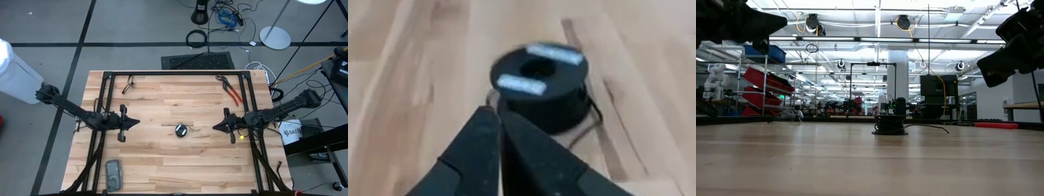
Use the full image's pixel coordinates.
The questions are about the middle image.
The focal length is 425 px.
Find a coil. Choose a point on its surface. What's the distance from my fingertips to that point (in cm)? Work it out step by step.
Where the fingertips would meet: at (501, 126), depth: about 10.9 cm
Coil: at (541, 89), depth: about 26.7 cm
Forward = object depth - fingertip depth = 26.7 - 10.9 = 15.8 cm
Right of the fingertips: about 4.0 cm
Down from the fingertips: about 0.4 cm
Total distance = sqrt(forward^2 + right^2 + down^2) = sqrt(15.8^2 + 4.0^2 + 0.4^2) = 16.3 cm
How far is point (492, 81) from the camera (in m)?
0.29
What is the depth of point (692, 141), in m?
0.26
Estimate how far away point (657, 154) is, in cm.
25.3
